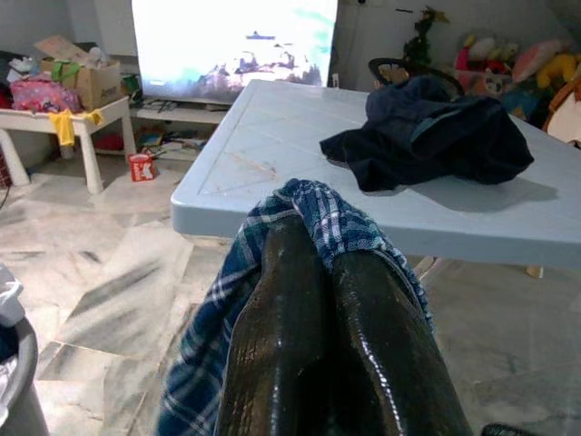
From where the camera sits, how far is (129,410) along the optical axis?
91.5cm

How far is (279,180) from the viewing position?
1.683 feet

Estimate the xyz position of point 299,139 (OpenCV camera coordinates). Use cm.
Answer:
(0.9, -14.3, 67.2)

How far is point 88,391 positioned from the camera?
0.941 meters

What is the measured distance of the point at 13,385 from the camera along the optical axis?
15.07 inches

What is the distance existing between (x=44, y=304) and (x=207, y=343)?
4.281ft

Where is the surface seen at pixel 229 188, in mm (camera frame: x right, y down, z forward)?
(-84, -38, 478)

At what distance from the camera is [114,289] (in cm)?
124.0

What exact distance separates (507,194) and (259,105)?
21.87 inches

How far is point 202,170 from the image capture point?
51.8cm

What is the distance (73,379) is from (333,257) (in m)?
1.149

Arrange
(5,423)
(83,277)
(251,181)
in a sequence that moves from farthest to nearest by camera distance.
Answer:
(83,277), (251,181), (5,423)

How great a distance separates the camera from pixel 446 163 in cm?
54.4

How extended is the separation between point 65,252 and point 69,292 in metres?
0.231

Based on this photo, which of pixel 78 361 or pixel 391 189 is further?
pixel 78 361

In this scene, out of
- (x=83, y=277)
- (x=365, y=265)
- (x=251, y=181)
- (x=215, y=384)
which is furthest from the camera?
(x=83, y=277)

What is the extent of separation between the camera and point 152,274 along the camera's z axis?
4.324ft

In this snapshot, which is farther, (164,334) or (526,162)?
(164,334)

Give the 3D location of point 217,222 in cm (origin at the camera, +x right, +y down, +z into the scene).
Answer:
(-9.3, 0.5, 44.5)

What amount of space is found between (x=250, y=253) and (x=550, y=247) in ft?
1.576

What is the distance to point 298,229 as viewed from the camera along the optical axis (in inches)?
3.37

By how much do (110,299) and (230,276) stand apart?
4.118 ft
